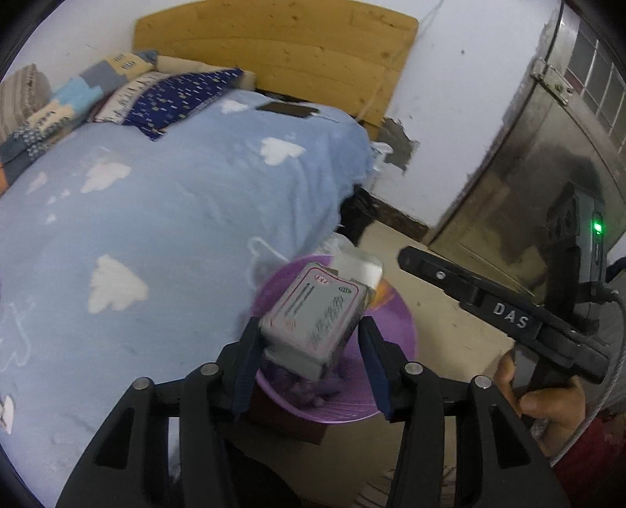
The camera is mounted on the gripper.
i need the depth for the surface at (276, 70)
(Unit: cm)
59.7 cm.
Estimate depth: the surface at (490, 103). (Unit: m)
0.462 m.
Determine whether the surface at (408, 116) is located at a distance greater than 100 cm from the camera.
No.
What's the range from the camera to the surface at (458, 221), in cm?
79.7 cm.
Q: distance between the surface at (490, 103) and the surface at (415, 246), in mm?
639 mm.
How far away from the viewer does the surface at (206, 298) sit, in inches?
10.6 in.
